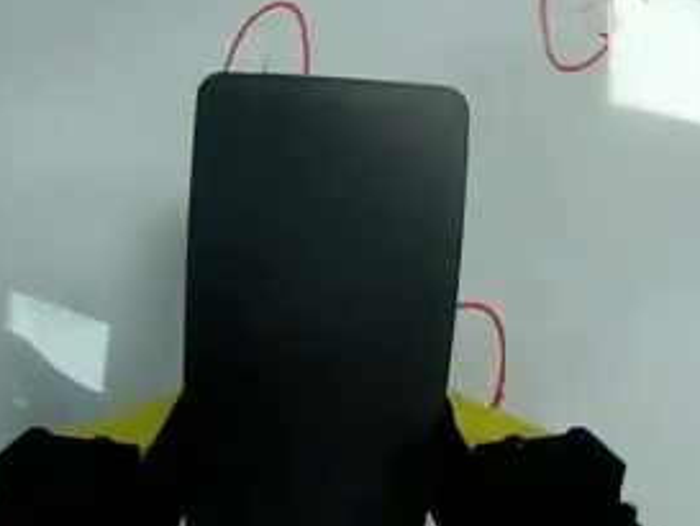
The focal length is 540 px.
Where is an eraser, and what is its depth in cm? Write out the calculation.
Location: (326, 339)
Edge pixels: (186, 337), (449, 359)
Size in the image = sqrt((449 - 186)^2 + (359 - 337)^2) = 264 px
Real size ≈ 4.6 cm
Depth = focal length * real size / size in the image = 540 * 4.6 / 264 = 9.4 cm
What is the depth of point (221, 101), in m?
0.09
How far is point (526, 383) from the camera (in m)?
0.16
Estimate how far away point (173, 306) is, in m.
0.18
